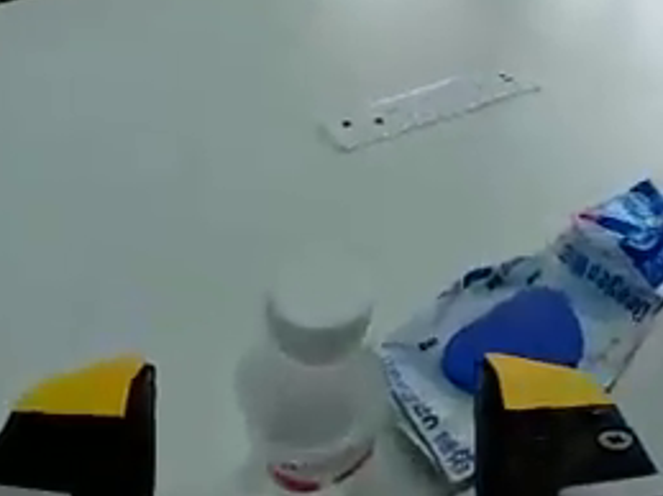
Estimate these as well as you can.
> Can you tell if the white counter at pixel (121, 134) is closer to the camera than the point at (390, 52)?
Yes
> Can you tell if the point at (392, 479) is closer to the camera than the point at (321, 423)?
No
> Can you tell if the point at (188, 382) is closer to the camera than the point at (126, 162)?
Yes
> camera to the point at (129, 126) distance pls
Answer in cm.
50.0 centimeters
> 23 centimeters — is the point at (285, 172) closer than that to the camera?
No
